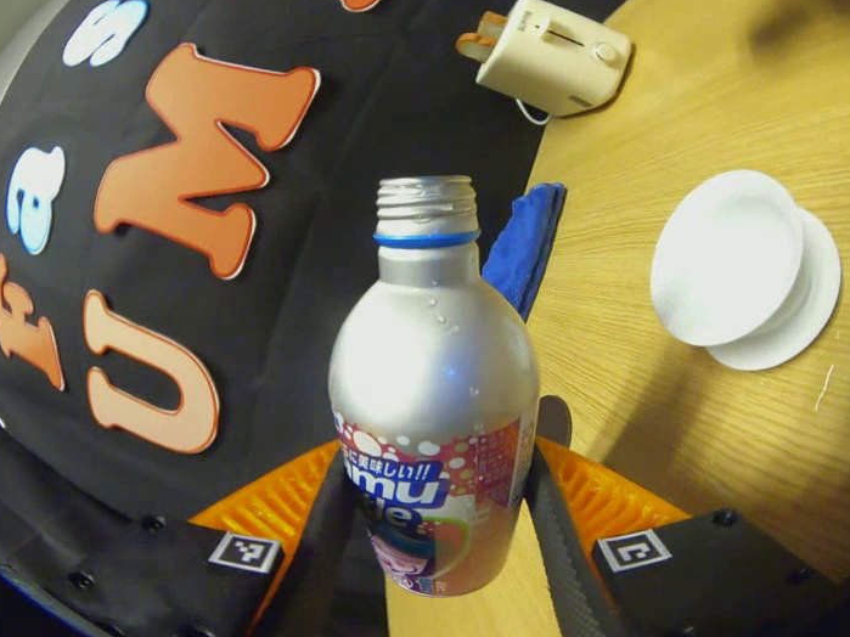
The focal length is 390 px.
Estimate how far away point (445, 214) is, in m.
0.094
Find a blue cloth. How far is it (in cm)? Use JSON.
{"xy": [519, 251], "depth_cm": 45.6}
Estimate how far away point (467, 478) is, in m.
0.091
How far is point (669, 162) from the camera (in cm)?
23.7
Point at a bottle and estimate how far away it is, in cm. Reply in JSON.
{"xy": [433, 370], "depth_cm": 9.0}
